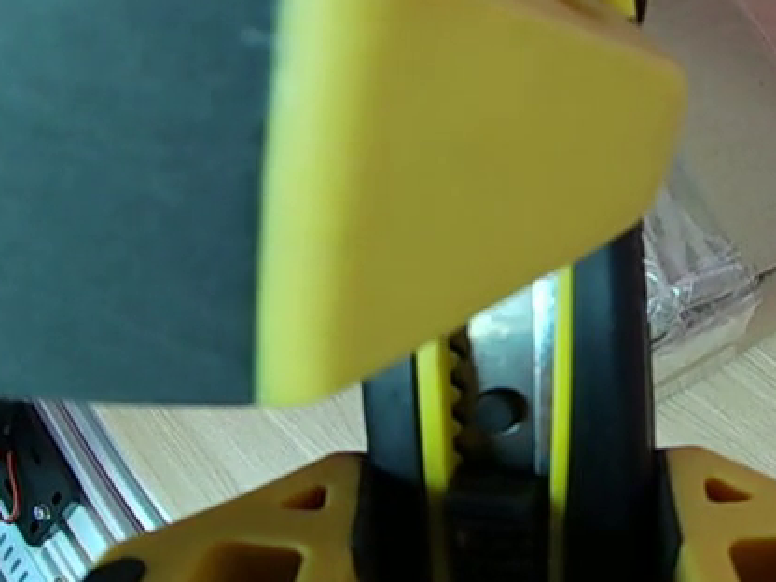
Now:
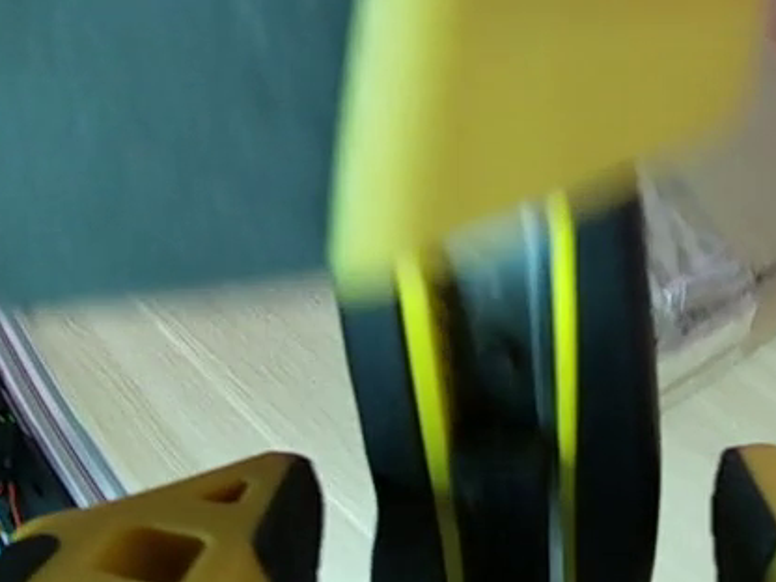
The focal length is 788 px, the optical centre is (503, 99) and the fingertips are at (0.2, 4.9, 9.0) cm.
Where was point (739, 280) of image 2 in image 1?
[742, 280]
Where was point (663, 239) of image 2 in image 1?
[673, 239]
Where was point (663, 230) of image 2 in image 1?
[673, 230]
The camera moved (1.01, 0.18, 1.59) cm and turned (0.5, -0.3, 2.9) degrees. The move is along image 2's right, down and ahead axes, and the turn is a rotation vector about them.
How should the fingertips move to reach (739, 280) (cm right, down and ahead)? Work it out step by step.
Match in image 1: (742, 280)
Lens distortion: too large to triangulate
Depth ≈ 19.1 cm
Right of the camera ≈ 6.1 cm
Down from the camera ≈ 4.6 cm
From the fingertips = (right, down, depth) - fingertips = (6.1, 4.6, 19.1) - (0.2, 4.9, 9.0) = (5.9, -0.3, 10.1) cm
Would closing now pinch that exact spot? no
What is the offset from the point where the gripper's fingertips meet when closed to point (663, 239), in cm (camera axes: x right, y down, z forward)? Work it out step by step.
Match in image 1: (673, 239)
Lens distortion: too large to triangulate
Depth ≈ 20.1 cm
Right of the camera ≈ 4.2 cm
Down from the camera ≈ 3.7 cm
From the fingertips = (right, down, depth) - fingertips = (4.2, 3.7, 20.1) - (0.2, 4.9, 9.0) = (4.0, -1.2, 11.1) cm
Would closing now pinch that exact spot? no
